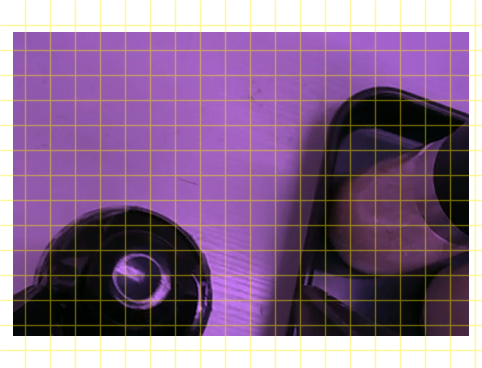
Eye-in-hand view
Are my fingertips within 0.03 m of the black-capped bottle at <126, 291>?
yes

